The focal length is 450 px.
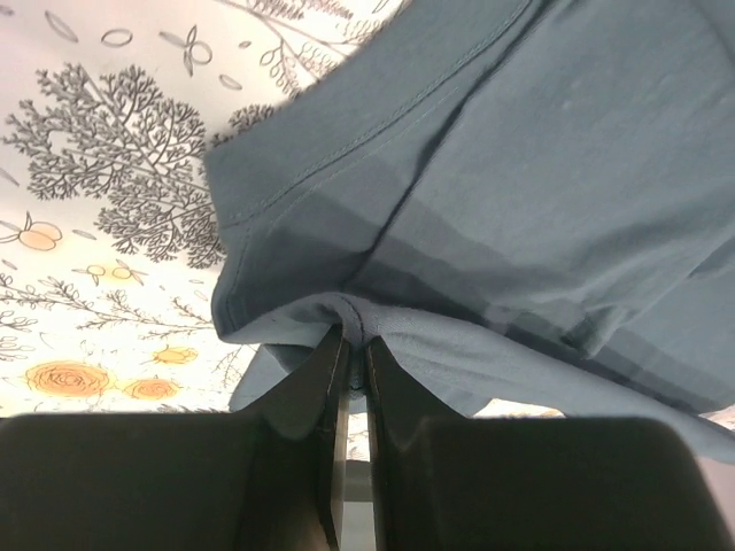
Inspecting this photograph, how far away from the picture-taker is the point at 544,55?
0.135 metres

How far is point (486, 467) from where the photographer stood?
0.031 metres

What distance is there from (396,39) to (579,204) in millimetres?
110

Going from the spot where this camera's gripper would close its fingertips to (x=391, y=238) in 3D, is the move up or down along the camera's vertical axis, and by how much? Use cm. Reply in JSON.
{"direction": "up", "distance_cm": 3.5}

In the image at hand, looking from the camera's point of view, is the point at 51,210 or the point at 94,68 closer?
the point at 94,68

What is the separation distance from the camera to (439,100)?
141 mm

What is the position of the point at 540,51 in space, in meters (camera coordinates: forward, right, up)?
(0.133, 0.054, 0.068)

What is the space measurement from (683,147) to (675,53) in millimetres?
45

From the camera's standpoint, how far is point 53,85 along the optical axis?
0.119 metres

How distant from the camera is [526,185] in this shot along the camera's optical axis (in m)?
0.177

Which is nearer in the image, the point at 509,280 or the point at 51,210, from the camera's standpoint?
the point at 51,210

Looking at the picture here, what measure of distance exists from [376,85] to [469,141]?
40mm

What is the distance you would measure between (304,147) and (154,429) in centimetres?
12.6

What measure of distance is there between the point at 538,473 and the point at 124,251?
0.173 metres

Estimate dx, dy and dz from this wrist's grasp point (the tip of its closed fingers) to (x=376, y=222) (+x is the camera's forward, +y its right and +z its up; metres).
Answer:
(0.028, 0.008, 0.041)

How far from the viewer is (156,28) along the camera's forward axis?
11.3 cm

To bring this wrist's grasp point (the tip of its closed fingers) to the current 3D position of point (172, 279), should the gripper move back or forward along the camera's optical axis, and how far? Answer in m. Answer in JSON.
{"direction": "forward", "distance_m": 0.037}

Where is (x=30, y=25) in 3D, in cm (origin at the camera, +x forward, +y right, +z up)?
(10.7, -7.9, 6.1)

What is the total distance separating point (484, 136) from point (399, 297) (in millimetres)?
83

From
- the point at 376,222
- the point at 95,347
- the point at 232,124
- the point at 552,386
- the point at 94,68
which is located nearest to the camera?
the point at 94,68

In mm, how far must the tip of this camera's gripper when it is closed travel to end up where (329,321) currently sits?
10

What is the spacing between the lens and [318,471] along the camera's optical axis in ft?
0.249

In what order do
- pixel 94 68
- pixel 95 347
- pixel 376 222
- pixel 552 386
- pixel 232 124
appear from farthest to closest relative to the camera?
pixel 552 386
pixel 95 347
pixel 376 222
pixel 232 124
pixel 94 68

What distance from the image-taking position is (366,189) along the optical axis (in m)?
0.165

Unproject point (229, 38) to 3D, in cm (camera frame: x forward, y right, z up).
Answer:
(11.8, -3.4, 6.4)

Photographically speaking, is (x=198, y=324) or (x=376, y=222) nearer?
(x=376, y=222)

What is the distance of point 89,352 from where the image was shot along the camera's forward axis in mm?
215
